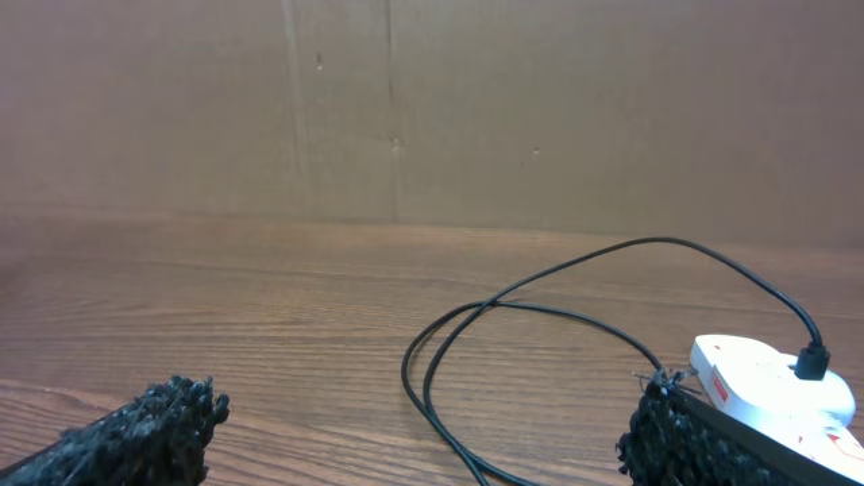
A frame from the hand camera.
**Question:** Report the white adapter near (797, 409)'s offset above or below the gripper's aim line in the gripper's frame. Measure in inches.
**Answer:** down 4.9 in

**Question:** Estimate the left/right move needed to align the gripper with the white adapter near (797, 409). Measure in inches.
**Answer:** right 8.5 in

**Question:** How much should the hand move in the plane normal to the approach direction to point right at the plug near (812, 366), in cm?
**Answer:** right 23.3 cm, down 10.8 cm

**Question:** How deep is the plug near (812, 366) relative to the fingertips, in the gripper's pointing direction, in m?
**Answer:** 0.139 m

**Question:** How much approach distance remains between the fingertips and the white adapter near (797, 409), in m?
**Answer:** 0.121 m

